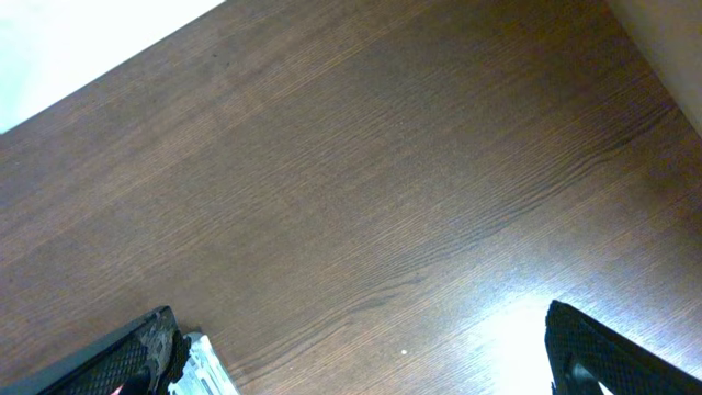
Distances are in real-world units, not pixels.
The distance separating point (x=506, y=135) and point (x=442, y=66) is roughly one hundred fourteen millimetres.
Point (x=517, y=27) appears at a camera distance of four hundred thirty-eight millimetres.
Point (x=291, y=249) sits four hundred twenty-two millimetres from the camera.
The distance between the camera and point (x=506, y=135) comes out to four hundred twenty-six millimetres.
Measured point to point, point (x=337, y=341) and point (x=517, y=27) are four hundred thirty-nine millimetres apart.
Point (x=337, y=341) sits four hundred twelve millimetres from the camera.
